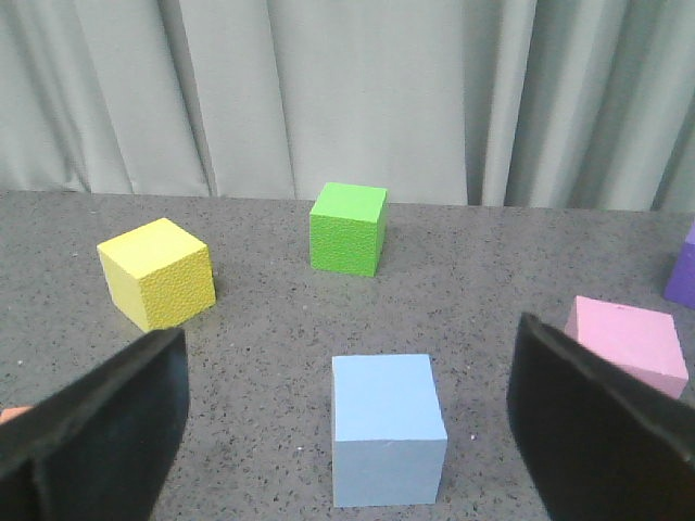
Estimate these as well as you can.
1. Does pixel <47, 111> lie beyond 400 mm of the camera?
Yes
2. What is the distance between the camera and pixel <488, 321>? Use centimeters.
The depth is 44.3 cm.
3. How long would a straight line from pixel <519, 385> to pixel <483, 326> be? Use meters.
It comes to 0.348 m.
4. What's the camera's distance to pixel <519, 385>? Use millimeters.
I'd say 102 mm.
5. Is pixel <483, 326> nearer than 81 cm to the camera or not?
Yes
